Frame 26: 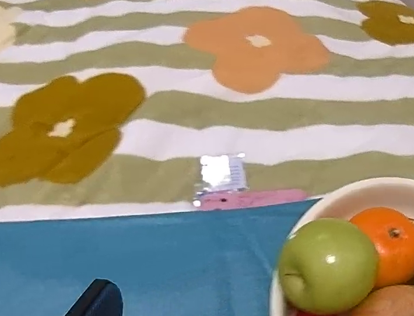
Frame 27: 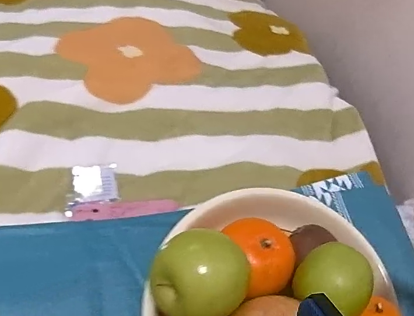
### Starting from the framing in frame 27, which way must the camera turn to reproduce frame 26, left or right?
left

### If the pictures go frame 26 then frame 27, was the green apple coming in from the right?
yes

